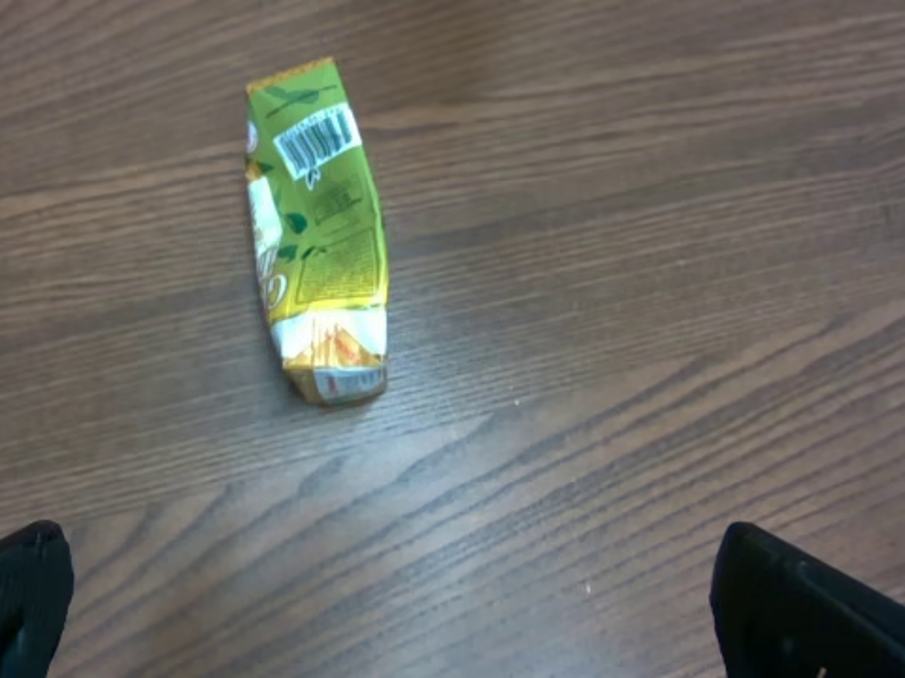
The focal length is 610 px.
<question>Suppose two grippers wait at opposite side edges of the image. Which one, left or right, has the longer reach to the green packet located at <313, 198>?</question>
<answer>right</answer>
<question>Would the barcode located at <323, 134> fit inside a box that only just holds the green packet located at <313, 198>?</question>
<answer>yes</answer>
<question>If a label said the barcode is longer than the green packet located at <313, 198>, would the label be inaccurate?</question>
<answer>yes</answer>
